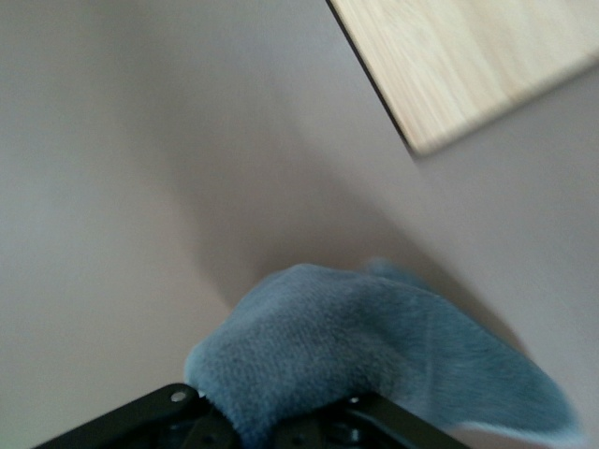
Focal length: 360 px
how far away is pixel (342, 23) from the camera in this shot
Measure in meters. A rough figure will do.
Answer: 0.20 m
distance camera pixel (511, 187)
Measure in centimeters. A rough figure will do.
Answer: 20 cm
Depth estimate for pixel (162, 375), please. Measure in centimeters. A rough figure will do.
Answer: 28 cm
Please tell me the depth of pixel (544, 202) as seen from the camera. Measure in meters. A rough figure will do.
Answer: 0.20 m
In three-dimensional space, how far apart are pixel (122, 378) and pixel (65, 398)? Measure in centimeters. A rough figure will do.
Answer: 7 cm
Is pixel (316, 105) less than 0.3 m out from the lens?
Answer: yes
